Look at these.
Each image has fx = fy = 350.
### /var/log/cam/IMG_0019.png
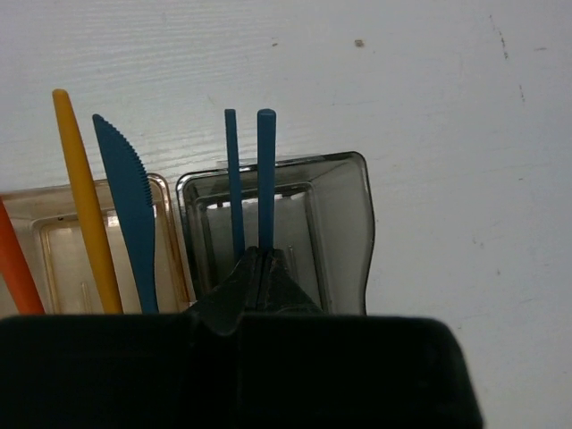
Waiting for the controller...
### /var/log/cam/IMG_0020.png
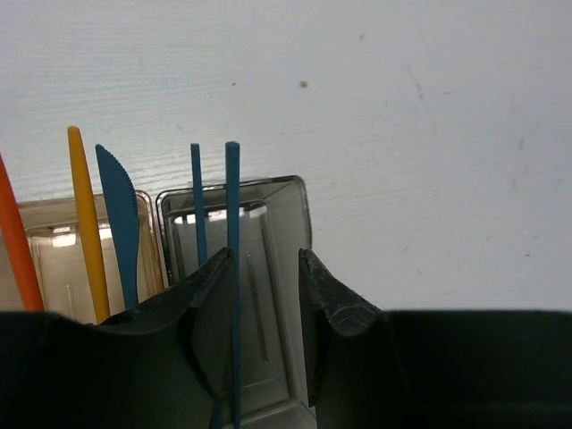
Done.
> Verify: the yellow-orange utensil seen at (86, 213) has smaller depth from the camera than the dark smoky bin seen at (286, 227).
yes
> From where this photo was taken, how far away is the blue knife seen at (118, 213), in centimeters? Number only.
16.9
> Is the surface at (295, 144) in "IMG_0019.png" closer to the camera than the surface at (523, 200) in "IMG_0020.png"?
yes
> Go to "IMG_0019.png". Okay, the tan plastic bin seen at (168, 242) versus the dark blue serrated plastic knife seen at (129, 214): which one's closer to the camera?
dark blue serrated plastic knife
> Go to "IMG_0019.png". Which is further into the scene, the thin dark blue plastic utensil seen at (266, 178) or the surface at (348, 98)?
surface at (348, 98)
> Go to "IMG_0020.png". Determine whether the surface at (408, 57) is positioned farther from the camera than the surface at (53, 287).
yes
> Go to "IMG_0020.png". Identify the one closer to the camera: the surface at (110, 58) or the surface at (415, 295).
surface at (110, 58)
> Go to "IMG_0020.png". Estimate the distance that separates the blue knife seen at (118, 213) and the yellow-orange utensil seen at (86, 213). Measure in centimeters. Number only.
1.4
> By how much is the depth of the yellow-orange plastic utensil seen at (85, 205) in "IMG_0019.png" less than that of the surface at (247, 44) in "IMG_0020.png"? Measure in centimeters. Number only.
13.6
